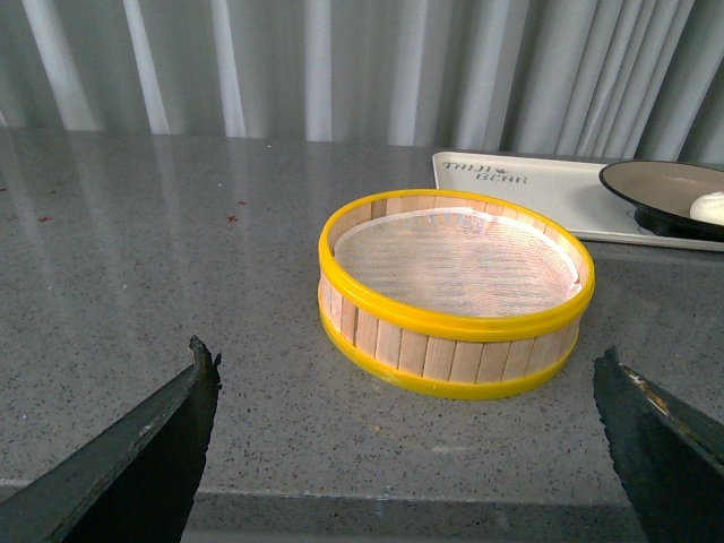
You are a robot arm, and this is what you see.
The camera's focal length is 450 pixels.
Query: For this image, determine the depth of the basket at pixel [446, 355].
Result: 28.9 cm
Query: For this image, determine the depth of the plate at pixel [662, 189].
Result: 61.1 cm
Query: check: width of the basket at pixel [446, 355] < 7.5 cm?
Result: no
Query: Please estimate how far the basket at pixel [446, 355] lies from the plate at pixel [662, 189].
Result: 51.0 cm
